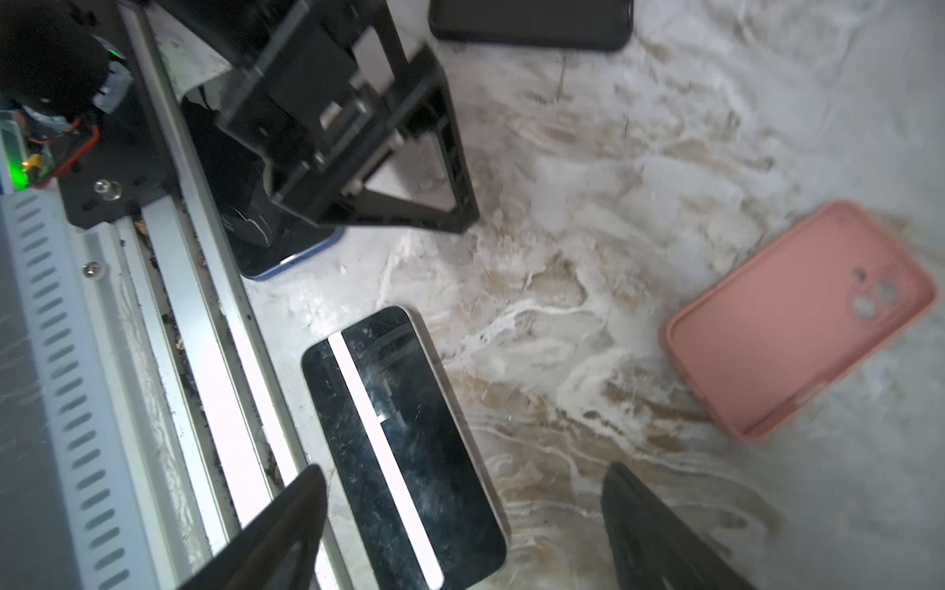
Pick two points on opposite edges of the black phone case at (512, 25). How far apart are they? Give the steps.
Real size ~ 14.8 cm
Edge pixels: (429, 25), (632, 25)
Size in pixels = 632 - 429 = 203 px
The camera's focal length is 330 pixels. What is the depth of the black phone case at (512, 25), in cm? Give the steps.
Depth = focal length * real size / size in pixels = 330 * 14.8 / 203 = 24.1 cm
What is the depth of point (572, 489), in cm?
18.6
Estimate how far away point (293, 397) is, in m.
0.203
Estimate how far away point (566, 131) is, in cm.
23.2
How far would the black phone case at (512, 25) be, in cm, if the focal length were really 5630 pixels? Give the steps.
Depth = focal length * real size / size in pixels = 5630 * 14.8 / 203 = 410.5 cm
